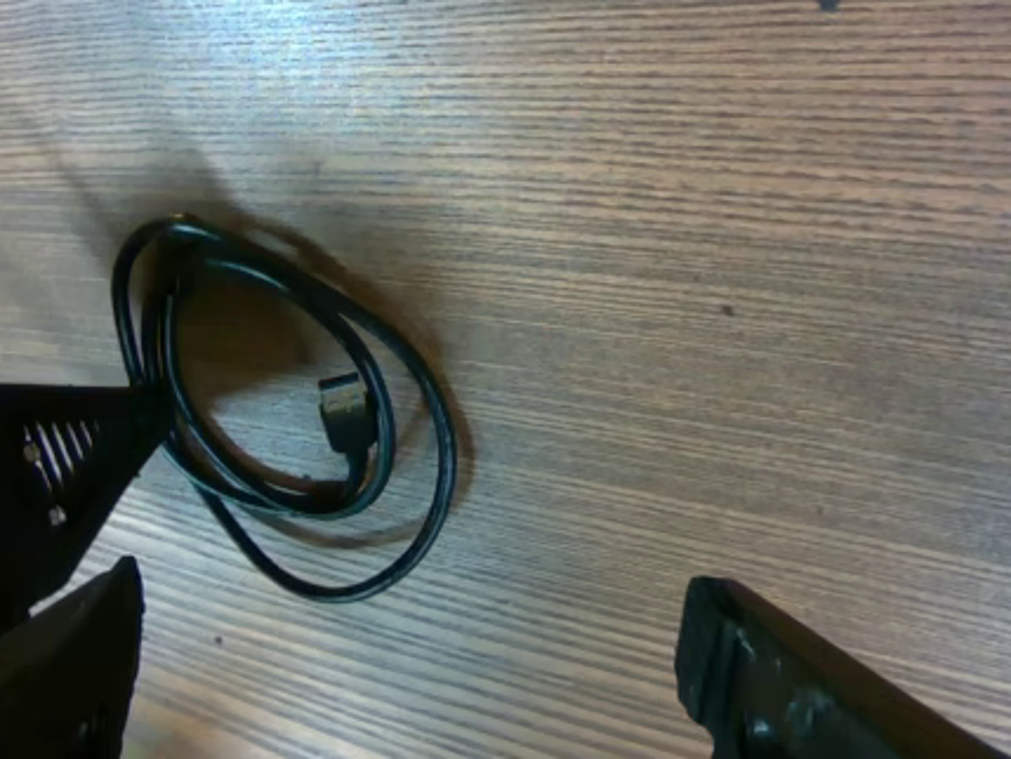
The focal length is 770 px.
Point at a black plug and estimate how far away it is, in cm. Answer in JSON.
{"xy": [347, 404], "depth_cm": 24.6}
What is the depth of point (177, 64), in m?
0.242
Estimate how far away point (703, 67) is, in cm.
18.6
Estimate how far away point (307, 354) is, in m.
0.257
